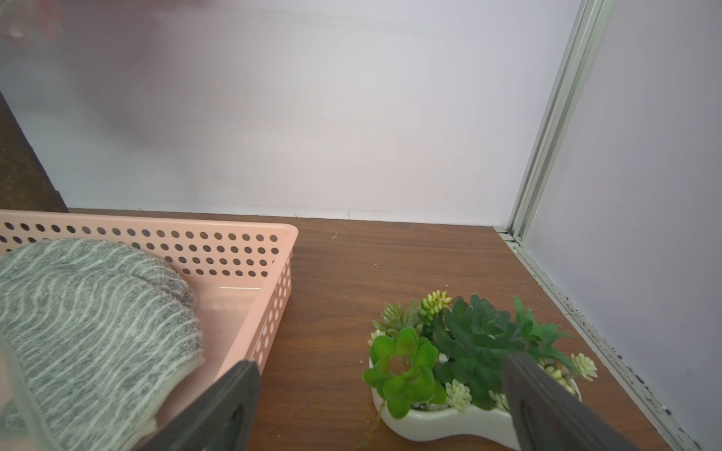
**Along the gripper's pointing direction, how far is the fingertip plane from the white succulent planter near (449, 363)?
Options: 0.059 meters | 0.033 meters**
0.059 meters

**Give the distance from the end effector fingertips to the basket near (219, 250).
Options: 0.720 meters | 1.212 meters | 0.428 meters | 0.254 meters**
0.254 meters

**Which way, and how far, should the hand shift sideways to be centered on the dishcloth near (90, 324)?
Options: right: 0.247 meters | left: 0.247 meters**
left: 0.247 meters

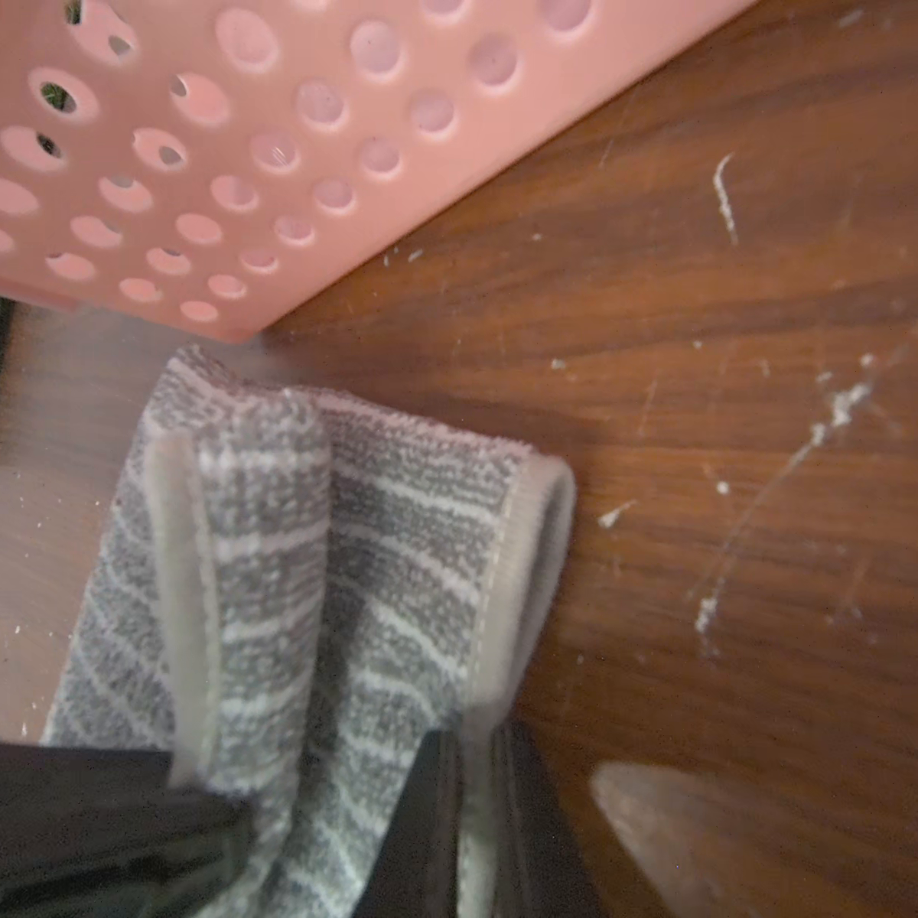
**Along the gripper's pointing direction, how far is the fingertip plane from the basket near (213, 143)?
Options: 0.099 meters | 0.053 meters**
0.053 meters

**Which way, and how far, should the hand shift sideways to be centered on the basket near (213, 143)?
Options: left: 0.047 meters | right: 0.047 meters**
left: 0.047 meters

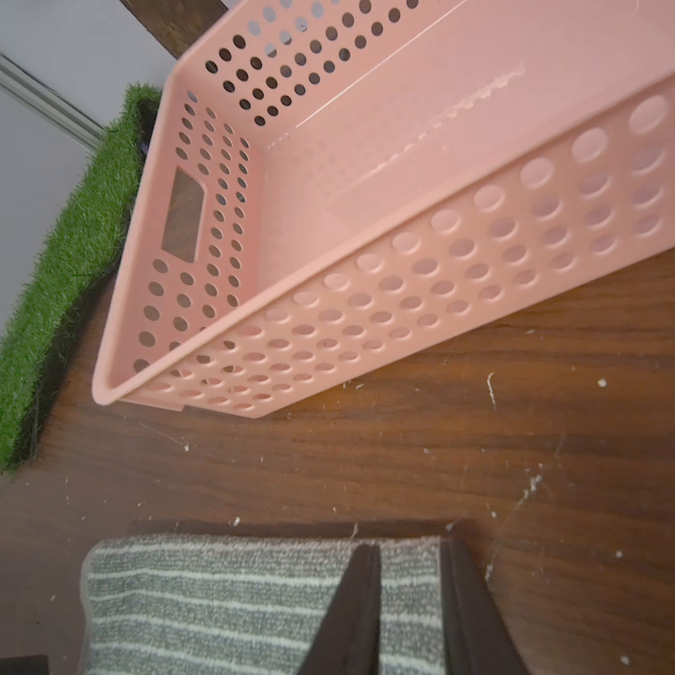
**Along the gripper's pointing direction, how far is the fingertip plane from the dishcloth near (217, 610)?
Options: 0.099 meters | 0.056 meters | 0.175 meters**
0.056 meters

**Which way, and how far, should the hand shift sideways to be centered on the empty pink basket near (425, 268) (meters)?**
Right: 0.012 meters

